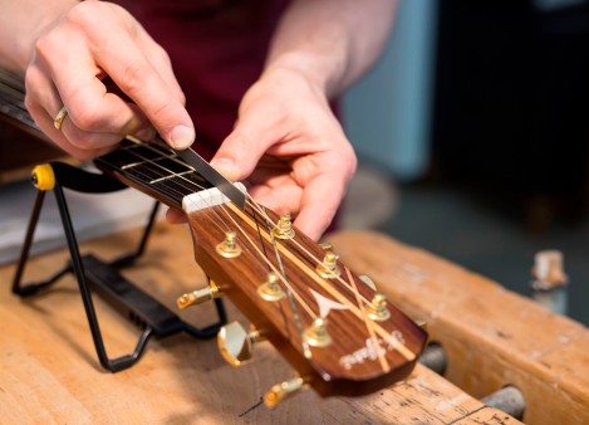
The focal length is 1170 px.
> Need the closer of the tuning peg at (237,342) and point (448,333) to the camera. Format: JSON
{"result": "tuning peg at (237,342)"}
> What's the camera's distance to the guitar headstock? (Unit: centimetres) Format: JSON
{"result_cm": 63.2}
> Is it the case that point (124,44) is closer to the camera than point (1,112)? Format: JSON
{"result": true}
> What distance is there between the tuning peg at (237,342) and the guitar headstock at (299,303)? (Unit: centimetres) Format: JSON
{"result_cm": 3.9}
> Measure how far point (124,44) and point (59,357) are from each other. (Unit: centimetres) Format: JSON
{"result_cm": 23.0}
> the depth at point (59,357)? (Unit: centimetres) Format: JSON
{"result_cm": 82.9}
